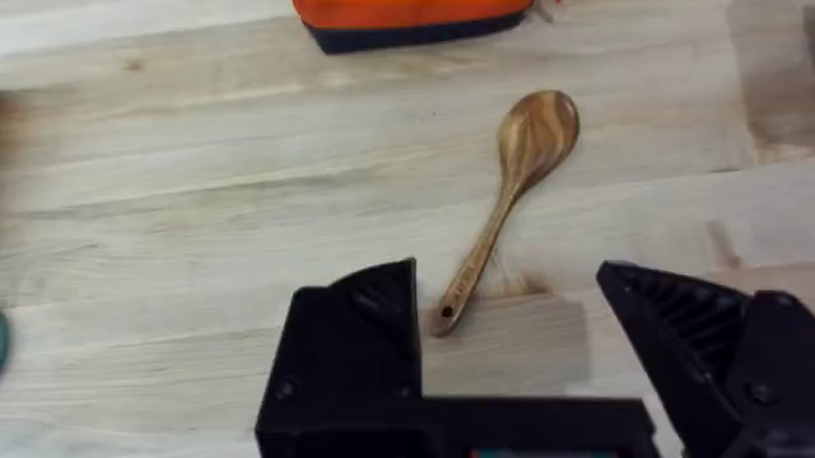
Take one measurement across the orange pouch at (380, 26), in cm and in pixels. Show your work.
Actual size: about 20.4 cm
Endpoints: (307, 26), (513, 26)
Size in pixels = 513 - 307 = 206 px
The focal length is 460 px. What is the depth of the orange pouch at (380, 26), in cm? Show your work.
Depth = focal length * actual size / size in pixels = 460 * 20.4 / 206 = 45.6 cm
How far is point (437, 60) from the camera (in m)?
0.464
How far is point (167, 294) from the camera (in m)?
0.418
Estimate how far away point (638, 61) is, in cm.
45.1
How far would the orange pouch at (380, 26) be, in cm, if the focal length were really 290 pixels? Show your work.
Depth = focal length * actual size / size in pixels = 290 * 20.4 / 206 = 28.7 cm
